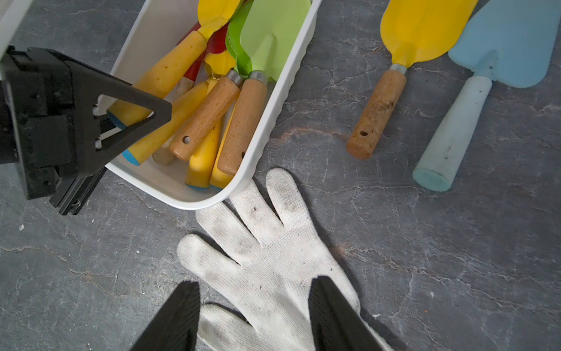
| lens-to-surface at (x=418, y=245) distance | 9.2 inches |
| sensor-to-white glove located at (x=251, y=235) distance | 9.7 inches |
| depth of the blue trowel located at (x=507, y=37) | 9.1 inches |
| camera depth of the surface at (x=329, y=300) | 3.5 inches |
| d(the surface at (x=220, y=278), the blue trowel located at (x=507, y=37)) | 12.9 inches |
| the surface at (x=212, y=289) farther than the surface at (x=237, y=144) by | 1.9 inches |
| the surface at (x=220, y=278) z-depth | 9.7 inches |
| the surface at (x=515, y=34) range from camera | 9.1 inches |
